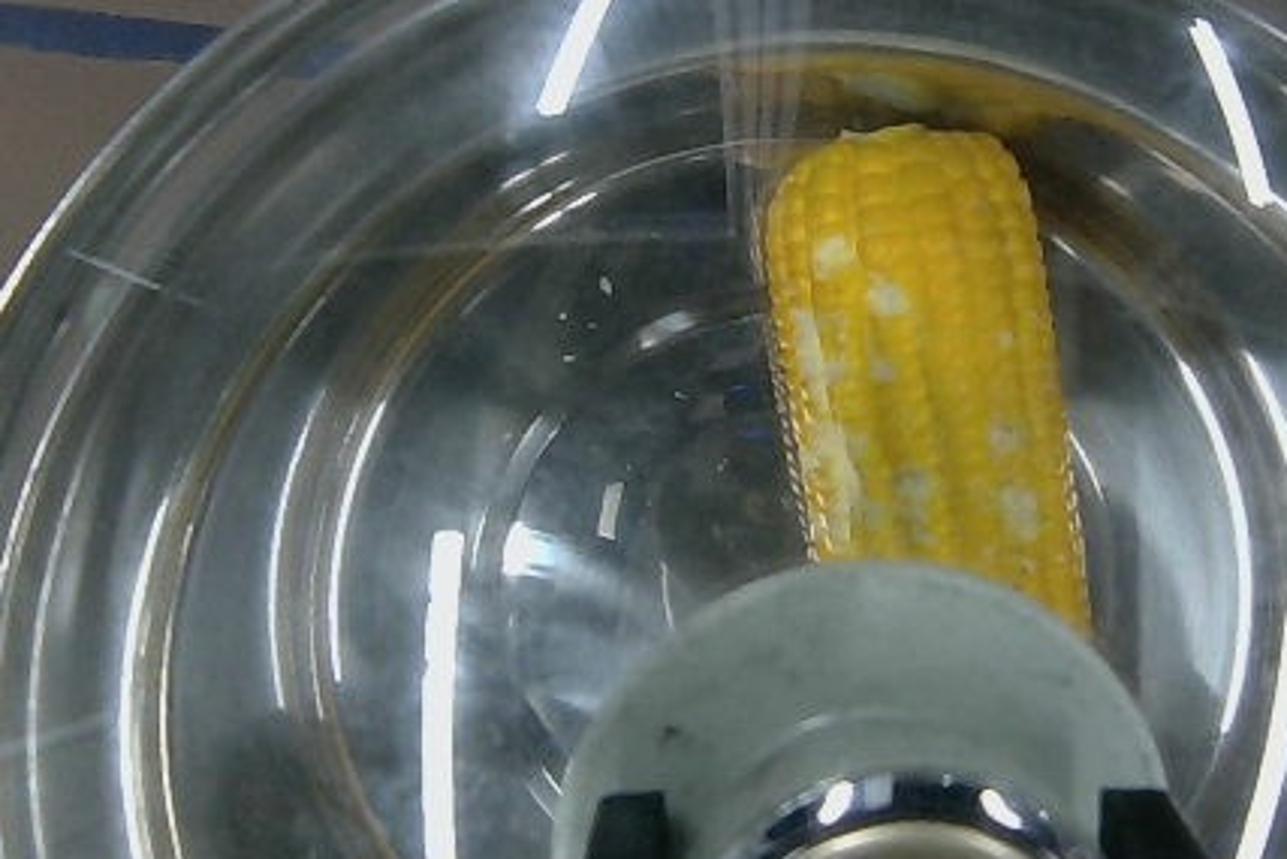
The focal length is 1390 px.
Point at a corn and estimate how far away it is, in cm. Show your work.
Position in the image: (923, 366)
Edge pixels: (786, 403), (1058, 369)
Size in pixels = sqrt((1058 - 786)**2 + (403 - 369)**2) = 274 px
Actual size ~ 4.8 cm
Distance = focal length * actual size / size in pixels = 1390 * 4.8 / 274 = 24.4 cm
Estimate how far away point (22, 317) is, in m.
0.187
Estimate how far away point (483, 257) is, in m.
0.242
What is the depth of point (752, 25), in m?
0.211
